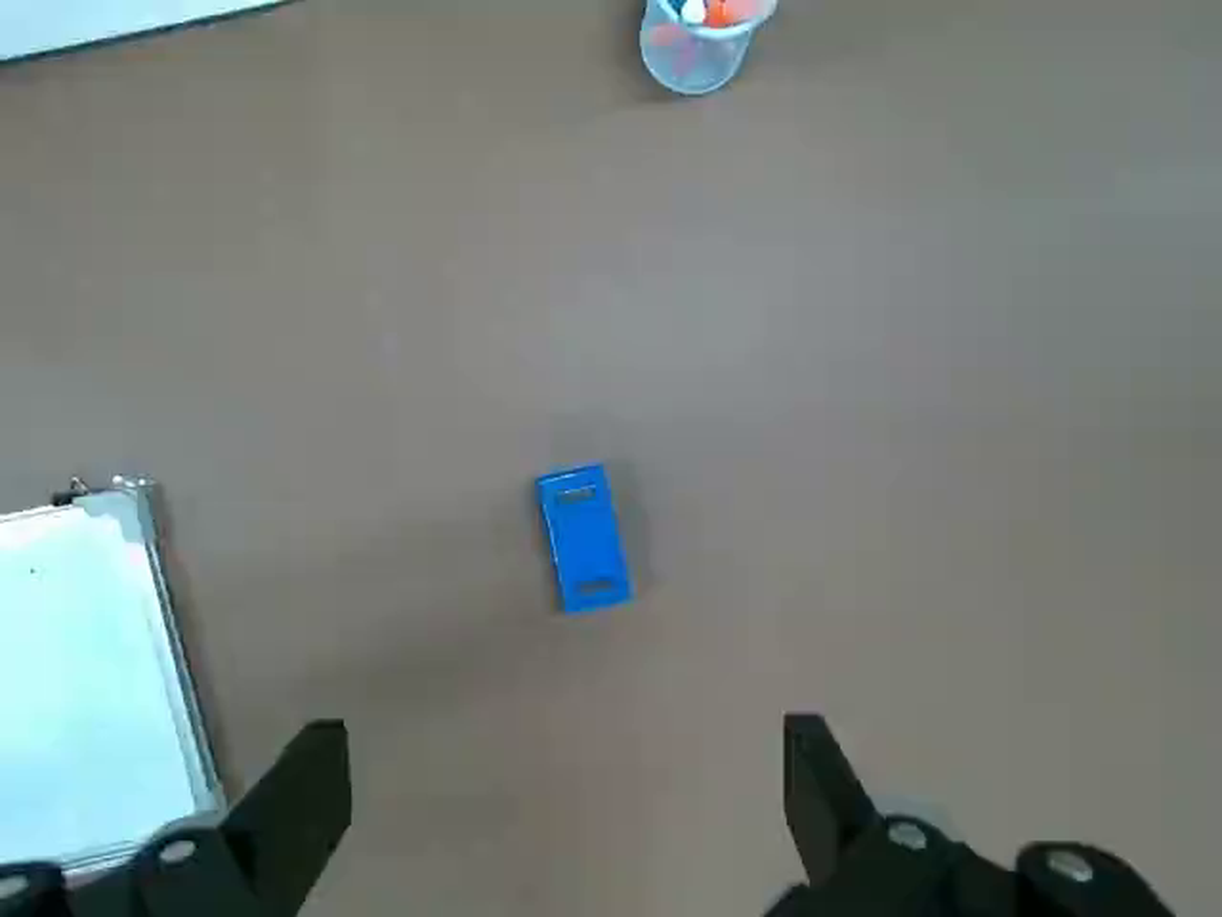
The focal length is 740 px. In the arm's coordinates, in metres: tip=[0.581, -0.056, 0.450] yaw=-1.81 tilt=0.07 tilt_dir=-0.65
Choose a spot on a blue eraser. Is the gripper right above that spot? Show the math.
Blue eraser: at (575, 497)
Where the gripper would land: (589, 505)
Offset right in the picture: about -0.011 m
Offset up in the picture: about 0.006 m
Picture right, in the arm's axes = (cos(yaw), sin(yaw)) = (cos(-1.81), sin(-1.81)) = (-0.237, -0.972)
Picture up, in the arm's axes = (-sin(yaw), cos(yaw)) = (0.972, -0.237)
Move = offset right * picture right + offset up * picture up = -0.011 * (-0.237, -0.972) + 0.006 * (0.972, -0.237) = (0.008, 0.009) m
Target = tip + move = (0.581, -0.056) + (0.008, 0.009) = (0.589, -0.047) m
Distance to move = sqrt(0.008^2 + 0.009^2) = 0.012 m
Lined up (within 0.02 m)? 0.012 < 0.02, so yes
